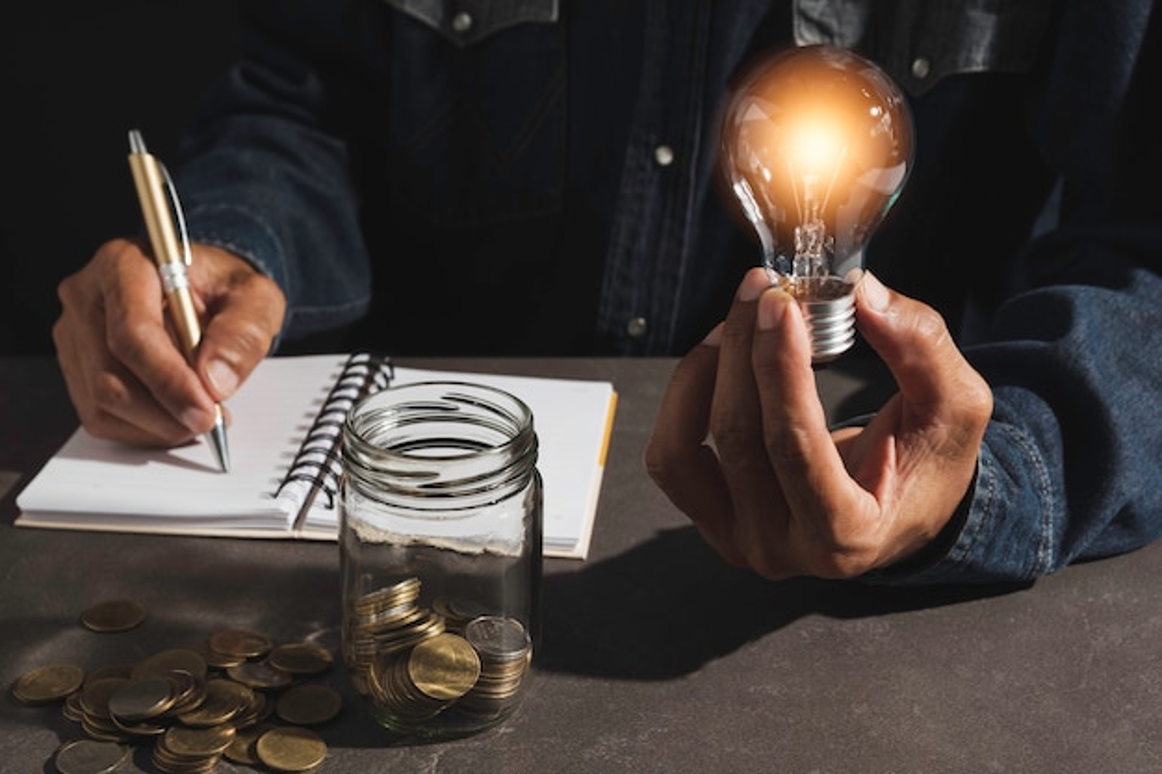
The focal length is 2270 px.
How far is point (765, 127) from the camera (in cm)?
76.0
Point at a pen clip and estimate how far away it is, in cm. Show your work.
Pixel: (169, 193)
Endpoints: (136, 130), (192, 262)
Size in pixels = √((192 − 136)² + (262 − 130)²) = 143 px
Real size ≈ 5.9 cm
Depth = focal length × real size ÷ size in pixels = 2270 × 5.9 ÷ 143 = 93.7 cm
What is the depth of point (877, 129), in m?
0.756
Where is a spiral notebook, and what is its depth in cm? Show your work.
Pixel: (305, 461)
Endpoints: (21, 494), (611, 427)
Size in pixels = √((611 − 21)² + (494 − 427)²) = 594 px
Real size ≈ 23.6 cm
Depth = focal length × real size ÷ size in pixels = 2270 × 23.6 ÷ 594 = 90.2 cm
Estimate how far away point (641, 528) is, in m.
0.879
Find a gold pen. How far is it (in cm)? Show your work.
Pixel: (171, 260)
Endpoints: (134, 130), (227, 468)
Size in pixels = √((227 − 134)² + (468 − 130)²) = 351 px
Real size ≈ 14.5 cm
Depth = focal length × real size ÷ size in pixels = 2270 × 14.5 ÷ 351 = 93.8 cm
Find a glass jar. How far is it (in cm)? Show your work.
Pixel: (440, 554)
Endpoints: (437, 739), (440, 383)
Size in pixels = √((440 − 437)² + (739 − 383)²) = 356 px
Real size ≈ 12.1 cm
Depth = focal length × real size ÷ size in pixels = 2270 × 12.1 ÷ 356 = 77.2 cm
